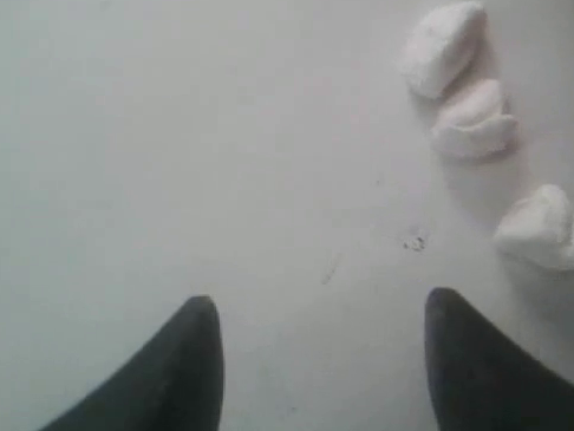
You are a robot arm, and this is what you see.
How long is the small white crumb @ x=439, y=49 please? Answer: ~1.1 inches.
